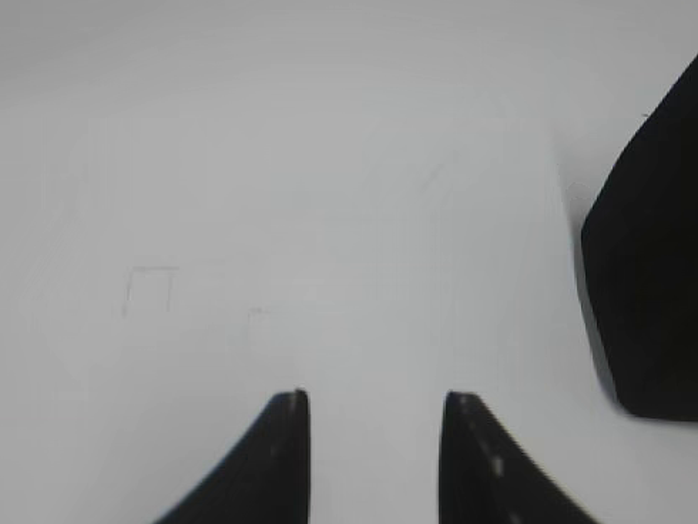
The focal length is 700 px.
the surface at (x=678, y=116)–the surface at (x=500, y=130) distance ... 15.4 cm
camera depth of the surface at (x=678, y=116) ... 34.0 cm
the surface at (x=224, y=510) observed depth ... 8.1 cm
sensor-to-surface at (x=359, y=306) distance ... 38.2 cm
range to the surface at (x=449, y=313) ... 38.2 cm
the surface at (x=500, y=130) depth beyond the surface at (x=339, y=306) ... 10.2 cm
